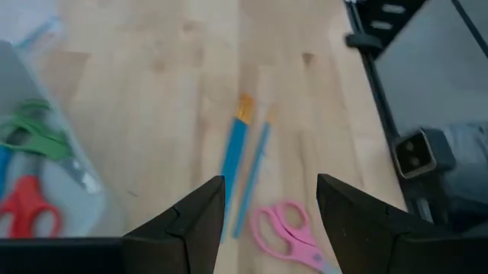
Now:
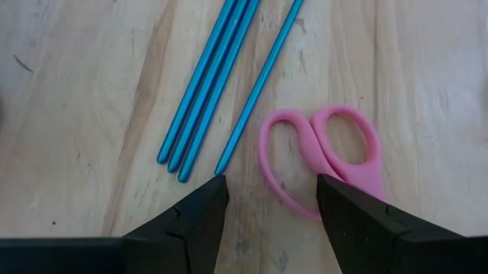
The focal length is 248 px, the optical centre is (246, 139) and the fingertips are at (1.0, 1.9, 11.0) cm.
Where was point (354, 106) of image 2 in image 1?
[295, 199]
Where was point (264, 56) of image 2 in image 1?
[248, 172]
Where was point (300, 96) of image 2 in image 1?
[268, 193]
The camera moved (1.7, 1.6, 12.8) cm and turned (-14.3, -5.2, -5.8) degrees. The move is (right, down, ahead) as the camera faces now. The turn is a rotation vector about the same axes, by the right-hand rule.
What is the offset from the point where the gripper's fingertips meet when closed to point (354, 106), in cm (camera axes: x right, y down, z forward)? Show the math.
Same point in image 1: (295, 199)
Lens distortion: small
With the camera's turn undone = (295, 199) rotated by (14.3, 5.2, 5.8) degrees = (314, 142)
Disparity in x = 314 - 354 = -40 px
Pixels from centre = 314 - 246 = 68 px
Depth = (focal length × move right - pixels from centre × move ahead) / disparity = (248 × 1.7 - 68 × 12.8) / (-40) = (421.6 - 870.4) / (-40) = -448.8 / (-40) = 11.2 cm
Right of the camera = (x - centre x) × depth / focal length = (354 - 246) × 11.2 / 248 = 4.9 cm
Down from the camera = (y - centre y) × depth / focal length = (106 - 139) × 11.2 / 248 = -1.5 cm
Offset = (right, down, depth) - fingertips = (4.9, -1.5, 11.2) - (1.0, 1.9, 11.0) = (3.9, -3.4, 0.2) cm
Between the fingers? no
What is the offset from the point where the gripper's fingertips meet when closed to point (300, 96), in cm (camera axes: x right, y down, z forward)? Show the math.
Same point in image 1: (268, 193)
Lens distortion: small
With the camera's turn undone = (268, 193) rotated by (14.3, 5.2, 5.8) degrees = (288, 134)
Disparity in y = 134 - 96 = 38 px
Pixels from centre = 134 - 139 = -5 px
Depth = (focal length × move down - pixels from centre × move ahead) / disparity = (248 × 1.6 - (-5) × 12.8) / 38 = (396.8 - (-64)) / 38 = 460.8 / 38 = 12.1 cm
Right of the camera = (x - centre x) × depth / focal length = (300 - 246) × 12.1 / 248 = 2.6 cm
Down from the camera = (y - centre y) × depth / focal length = (96 - 139) × 12.1 / 248 = -2.1 cm
Offset = (right, down, depth) - fingertips = (2.6, -2.1, 12.1) - (1.0, 1.9, 11.0) = (1.6, -4.0, 1.1) cm
Between the fingers? no
